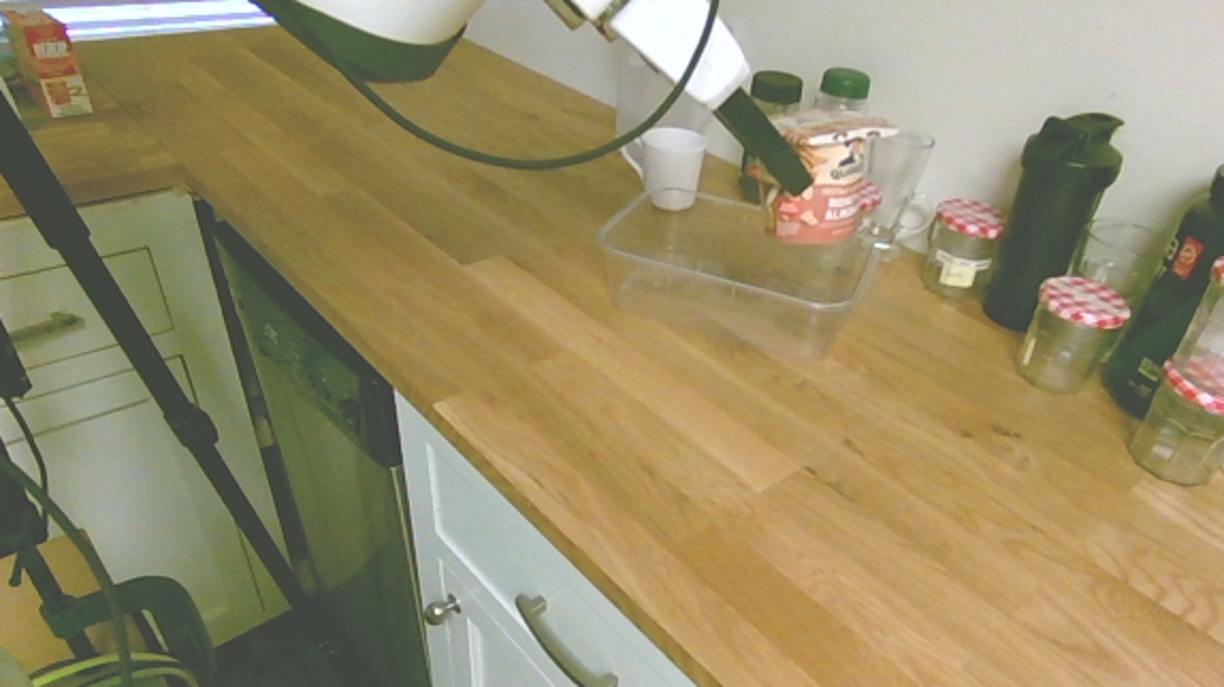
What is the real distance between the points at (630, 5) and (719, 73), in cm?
6.1
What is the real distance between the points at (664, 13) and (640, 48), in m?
0.022
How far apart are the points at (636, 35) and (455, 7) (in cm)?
9.7
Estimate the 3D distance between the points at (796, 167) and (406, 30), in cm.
26.3
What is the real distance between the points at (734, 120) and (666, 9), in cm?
9.8
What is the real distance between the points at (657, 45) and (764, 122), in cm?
10.7
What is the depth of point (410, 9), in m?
0.422
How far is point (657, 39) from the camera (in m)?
0.462
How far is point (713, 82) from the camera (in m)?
0.473
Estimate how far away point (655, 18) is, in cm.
45.9
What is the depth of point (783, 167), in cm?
56.7
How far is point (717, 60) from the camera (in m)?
0.468
